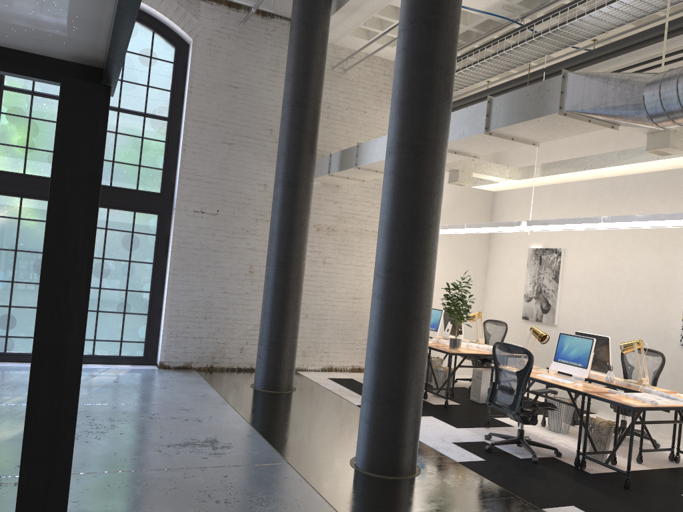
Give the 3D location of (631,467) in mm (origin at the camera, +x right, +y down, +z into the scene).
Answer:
(2861, 1990, 5826)

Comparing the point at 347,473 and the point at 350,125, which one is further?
the point at 350,125

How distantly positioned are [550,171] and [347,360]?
14.2 ft

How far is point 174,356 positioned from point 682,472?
21.0 ft

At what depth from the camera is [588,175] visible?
721 cm

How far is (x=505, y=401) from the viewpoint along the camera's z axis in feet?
20.0

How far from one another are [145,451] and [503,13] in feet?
22.1

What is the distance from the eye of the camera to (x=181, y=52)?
28.4ft

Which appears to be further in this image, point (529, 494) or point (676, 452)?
point (676, 452)

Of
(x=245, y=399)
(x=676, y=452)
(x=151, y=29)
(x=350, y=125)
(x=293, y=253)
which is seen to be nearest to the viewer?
(x=676, y=452)

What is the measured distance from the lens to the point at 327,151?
9386 millimetres

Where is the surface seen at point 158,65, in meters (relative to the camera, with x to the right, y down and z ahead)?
(-2.66, -2.91, 8.58)

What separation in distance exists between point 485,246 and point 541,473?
5915 millimetres

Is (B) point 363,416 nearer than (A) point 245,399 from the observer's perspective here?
Yes

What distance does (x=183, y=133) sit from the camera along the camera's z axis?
846 cm

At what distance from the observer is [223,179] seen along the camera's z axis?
872cm

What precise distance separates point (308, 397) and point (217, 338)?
1.98 meters

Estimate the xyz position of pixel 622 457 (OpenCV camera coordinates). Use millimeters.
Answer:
(2917, 1999, 6136)

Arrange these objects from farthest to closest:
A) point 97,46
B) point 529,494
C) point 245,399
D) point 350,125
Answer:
point 350,125 > point 245,399 > point 529,494 > point 97,46

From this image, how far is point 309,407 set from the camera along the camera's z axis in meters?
7.01

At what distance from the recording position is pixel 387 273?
4918 millimetres

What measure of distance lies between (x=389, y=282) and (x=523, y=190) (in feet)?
19.8

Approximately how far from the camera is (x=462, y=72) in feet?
27.4
